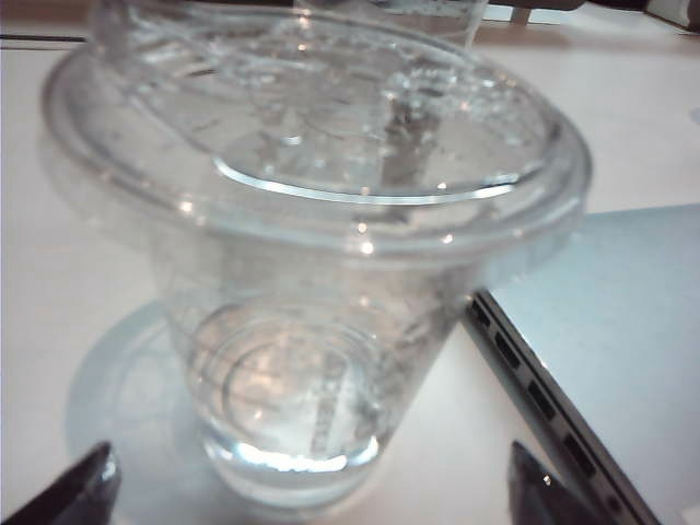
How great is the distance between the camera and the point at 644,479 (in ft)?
0.46

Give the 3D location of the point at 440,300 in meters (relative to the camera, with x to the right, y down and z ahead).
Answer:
(0.035, 0.016, 0.215)

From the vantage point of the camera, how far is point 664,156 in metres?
0.40

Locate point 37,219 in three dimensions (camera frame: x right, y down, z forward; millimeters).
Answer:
(-145, -20, 224)

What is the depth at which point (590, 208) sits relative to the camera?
31.2 centimetres

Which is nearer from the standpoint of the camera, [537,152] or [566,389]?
[566,389]

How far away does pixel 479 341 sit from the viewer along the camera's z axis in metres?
0.20

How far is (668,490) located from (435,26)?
0.60 m

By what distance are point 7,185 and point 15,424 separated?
14.2 cm

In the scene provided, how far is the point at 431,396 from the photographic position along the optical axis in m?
0.18

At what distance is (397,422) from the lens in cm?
16.9

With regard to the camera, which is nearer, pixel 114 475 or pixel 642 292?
pixel 114 475

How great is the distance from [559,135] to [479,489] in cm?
32.3

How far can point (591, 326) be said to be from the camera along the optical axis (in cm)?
18.9

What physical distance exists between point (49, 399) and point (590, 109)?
18.63 inches

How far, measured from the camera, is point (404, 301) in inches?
8.37

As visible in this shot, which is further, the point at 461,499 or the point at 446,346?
the point at 446,346

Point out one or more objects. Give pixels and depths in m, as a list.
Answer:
- laptop (623, 329): 0.190 m
- white table (44, 307): 0.186 m
